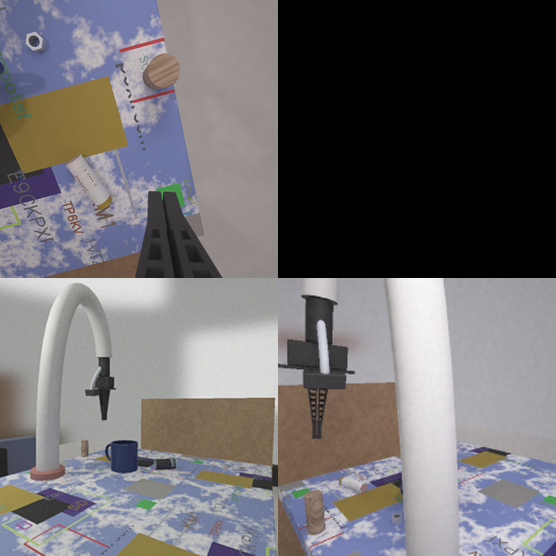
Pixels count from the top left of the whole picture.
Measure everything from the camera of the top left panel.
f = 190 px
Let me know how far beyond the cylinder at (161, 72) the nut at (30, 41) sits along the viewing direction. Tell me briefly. By about 4.0 cm.
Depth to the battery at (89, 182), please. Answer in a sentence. Its depth is about 22.1 cm.
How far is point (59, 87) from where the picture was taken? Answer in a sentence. Its depth is about 21.3 cm.
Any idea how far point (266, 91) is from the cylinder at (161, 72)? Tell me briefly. 129.7 cm
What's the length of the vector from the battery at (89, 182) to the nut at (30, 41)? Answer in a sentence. It's about 16.4 cm.
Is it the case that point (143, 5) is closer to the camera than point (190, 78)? yes
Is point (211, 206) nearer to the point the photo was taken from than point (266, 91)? no
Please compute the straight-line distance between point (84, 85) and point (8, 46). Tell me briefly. Approximately 8.7 cm.
